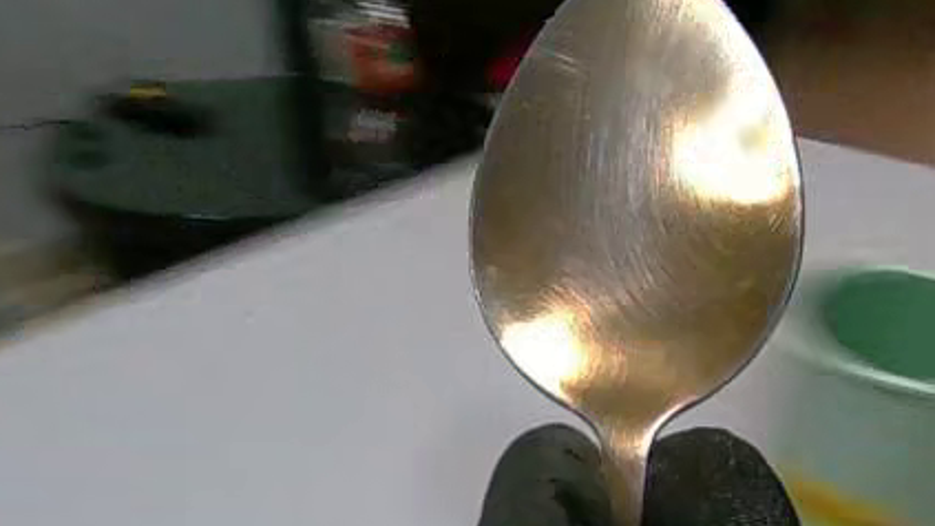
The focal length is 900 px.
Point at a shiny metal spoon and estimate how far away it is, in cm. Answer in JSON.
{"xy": [635, 202], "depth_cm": 11.1}
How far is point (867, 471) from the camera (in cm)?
28.4
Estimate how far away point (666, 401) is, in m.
0.109
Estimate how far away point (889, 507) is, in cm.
28.8
